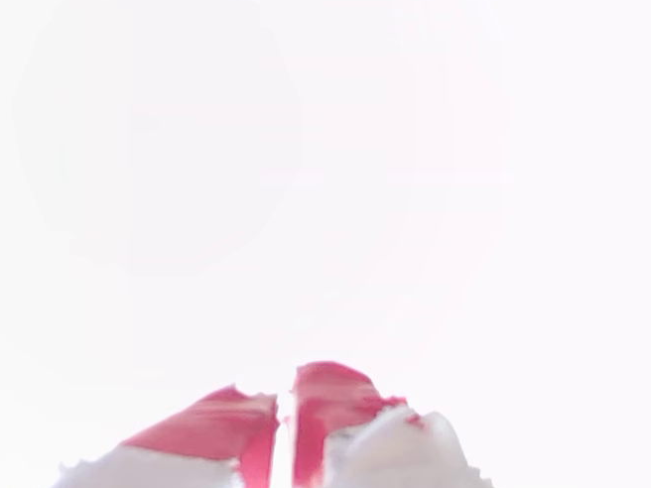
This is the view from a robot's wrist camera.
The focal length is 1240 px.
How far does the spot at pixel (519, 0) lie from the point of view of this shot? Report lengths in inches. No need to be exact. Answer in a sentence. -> That's 9 inches.
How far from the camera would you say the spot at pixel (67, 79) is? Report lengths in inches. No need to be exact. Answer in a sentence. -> That's 9 inches.
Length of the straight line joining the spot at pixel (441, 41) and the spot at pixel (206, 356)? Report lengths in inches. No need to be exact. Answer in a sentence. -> I get 3 inches.
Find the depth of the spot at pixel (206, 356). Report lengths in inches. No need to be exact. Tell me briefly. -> About 9 inches from the camera.
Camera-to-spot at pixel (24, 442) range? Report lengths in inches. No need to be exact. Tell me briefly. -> Around 9 inches.
